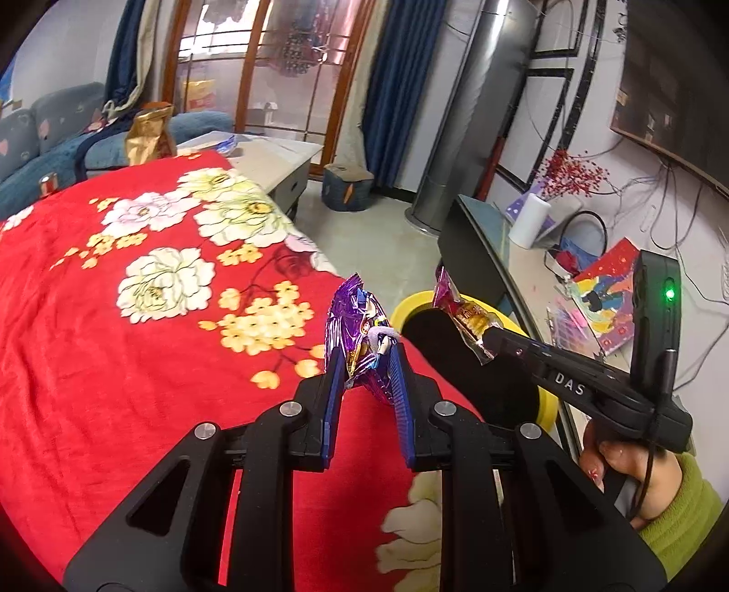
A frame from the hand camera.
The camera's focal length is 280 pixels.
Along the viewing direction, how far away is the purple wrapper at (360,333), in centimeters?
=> around 12.5 cm
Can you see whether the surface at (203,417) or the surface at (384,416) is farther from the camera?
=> the surface at (384,416)
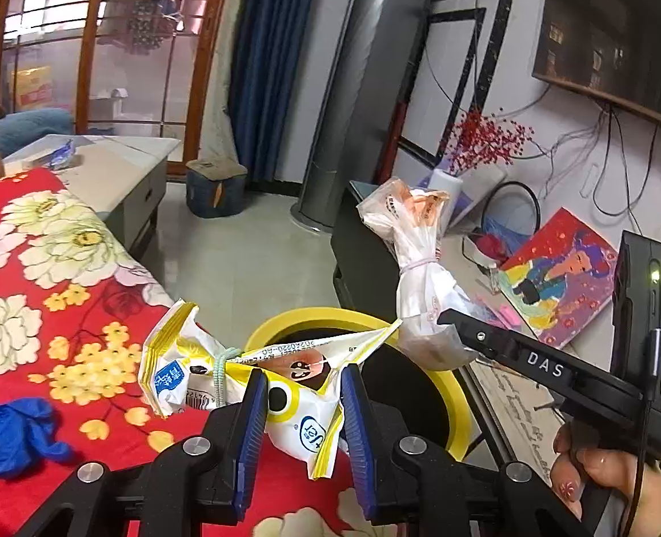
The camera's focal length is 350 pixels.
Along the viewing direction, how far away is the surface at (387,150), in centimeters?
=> around 181.3 cm
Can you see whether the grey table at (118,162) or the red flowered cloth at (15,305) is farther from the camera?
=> the grey table
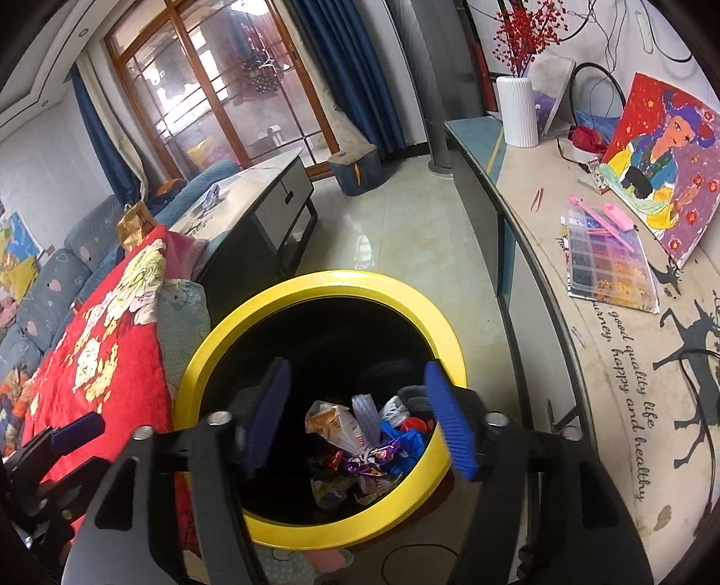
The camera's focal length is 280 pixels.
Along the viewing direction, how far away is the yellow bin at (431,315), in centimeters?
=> around 22.3 cm
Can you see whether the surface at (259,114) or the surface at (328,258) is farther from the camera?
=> the surface at (259,114)
